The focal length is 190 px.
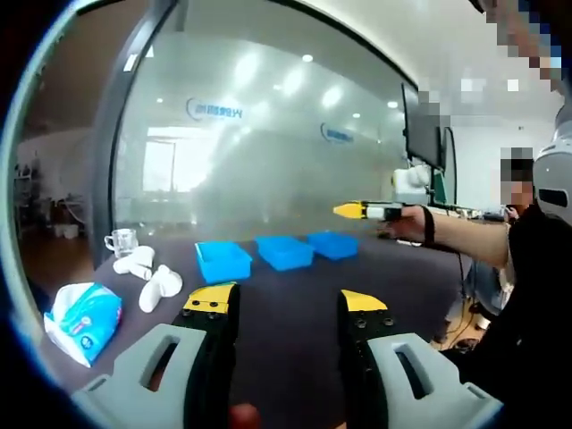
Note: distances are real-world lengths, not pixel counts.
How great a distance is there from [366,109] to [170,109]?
1.139 metres

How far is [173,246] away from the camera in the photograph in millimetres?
586

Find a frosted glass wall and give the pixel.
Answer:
[269,152]

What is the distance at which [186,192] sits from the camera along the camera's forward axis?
2.078 ft

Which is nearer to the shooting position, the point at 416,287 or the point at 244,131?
the point at 416,287

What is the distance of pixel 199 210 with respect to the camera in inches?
26.22

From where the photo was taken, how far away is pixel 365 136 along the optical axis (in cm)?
108.3

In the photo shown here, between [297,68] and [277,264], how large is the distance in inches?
36.60

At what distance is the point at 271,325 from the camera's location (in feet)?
0.837

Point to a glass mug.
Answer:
[121, 241]

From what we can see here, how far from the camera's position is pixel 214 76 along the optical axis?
2.002 feet

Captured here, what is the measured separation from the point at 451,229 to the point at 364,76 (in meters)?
1.284

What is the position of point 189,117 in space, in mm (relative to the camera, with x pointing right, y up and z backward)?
(-392, 350, -598)

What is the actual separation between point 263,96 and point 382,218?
71.9cm

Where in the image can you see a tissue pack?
(82, 320)

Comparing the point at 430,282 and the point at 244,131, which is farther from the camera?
the point at 244,131

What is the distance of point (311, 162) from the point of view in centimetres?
89.4

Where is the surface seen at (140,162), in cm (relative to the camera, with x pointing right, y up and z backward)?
(-55.8, 17.0, -52.5)

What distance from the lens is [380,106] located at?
1.151 meters

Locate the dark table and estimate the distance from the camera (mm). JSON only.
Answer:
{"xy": [286, 314], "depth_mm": 290}

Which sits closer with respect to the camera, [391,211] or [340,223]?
[391,211]
